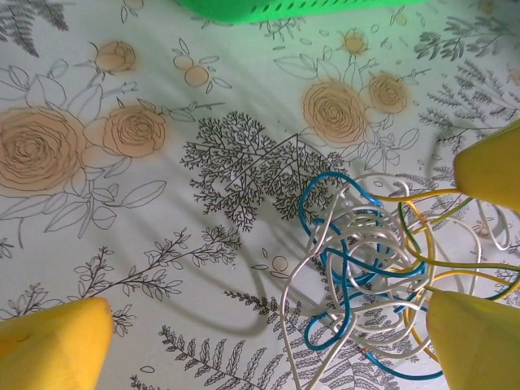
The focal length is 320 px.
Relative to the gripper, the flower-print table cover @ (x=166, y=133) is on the left.
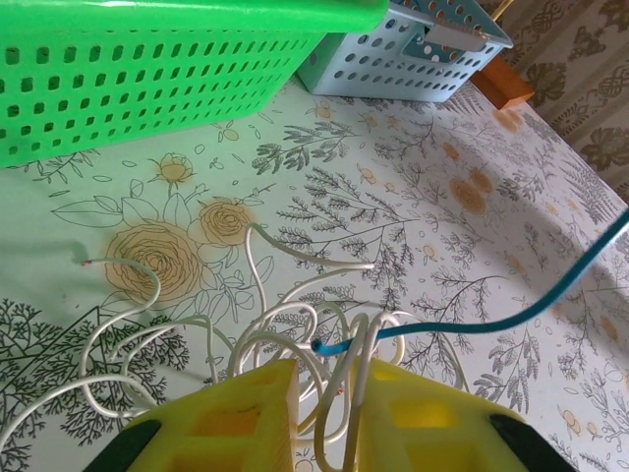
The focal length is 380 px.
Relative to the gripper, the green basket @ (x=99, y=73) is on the left.
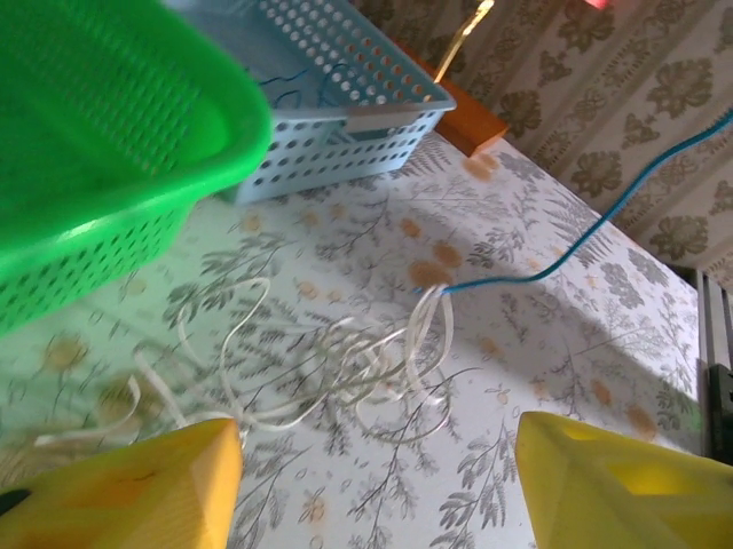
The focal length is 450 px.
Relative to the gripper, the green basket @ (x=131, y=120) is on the left.
